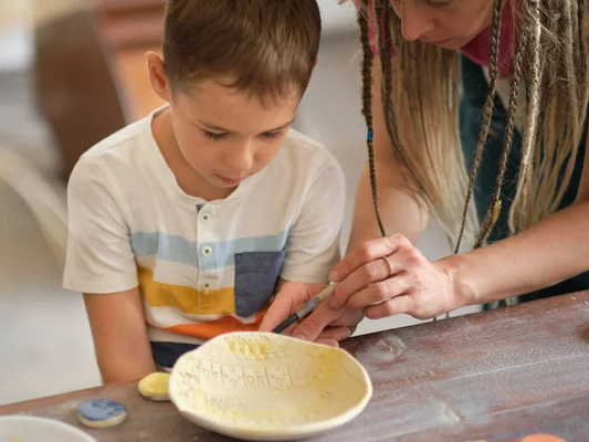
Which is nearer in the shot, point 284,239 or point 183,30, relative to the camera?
point 183,30

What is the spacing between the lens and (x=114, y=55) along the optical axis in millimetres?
3635

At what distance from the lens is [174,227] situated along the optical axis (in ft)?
4.11

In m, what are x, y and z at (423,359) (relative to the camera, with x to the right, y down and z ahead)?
(0.15, 0.17, 1.02)

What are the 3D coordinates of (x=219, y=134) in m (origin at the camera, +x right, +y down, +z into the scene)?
(-0.10, -0.11, 1.13)

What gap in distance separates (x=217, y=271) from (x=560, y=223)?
1.69ft

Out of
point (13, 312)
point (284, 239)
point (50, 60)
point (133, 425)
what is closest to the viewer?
point (133, 425)

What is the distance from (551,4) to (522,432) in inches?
24.1

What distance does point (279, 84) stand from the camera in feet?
3.61

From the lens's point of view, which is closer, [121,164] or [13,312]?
[121,164]

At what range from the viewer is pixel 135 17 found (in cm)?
375

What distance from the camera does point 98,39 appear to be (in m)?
3.01

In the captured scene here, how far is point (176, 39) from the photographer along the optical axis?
1.12m

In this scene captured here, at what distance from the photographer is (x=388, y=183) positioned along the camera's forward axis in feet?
4.94

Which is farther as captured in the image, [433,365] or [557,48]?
[557,48]

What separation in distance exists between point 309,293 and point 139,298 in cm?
26

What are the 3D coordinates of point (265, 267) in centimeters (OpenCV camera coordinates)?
(-4, 7, 130)

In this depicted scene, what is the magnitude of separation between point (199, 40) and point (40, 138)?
236 centimetres

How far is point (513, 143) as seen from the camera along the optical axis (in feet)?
5.06

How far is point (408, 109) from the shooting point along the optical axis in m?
1.46

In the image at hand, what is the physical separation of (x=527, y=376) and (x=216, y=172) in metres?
0.49

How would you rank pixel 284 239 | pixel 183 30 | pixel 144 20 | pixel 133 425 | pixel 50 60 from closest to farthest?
pixel 133 425
pixel 183 30
pixel 284 239
pixel 50 60
pixel 144 20

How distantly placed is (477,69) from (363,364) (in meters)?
0.79
